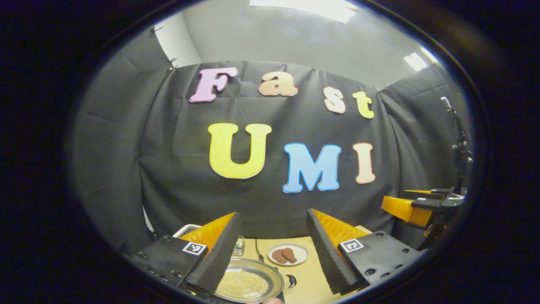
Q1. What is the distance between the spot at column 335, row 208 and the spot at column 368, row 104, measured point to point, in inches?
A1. 36.5 in

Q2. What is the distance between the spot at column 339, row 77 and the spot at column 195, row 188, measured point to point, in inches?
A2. 53.0 in

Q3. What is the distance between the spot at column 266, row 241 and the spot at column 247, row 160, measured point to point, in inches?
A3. 21.6 in

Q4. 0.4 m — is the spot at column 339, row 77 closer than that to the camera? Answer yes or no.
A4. no

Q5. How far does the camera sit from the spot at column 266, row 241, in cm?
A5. 62.6 cm

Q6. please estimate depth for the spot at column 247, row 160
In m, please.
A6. 0.647 m

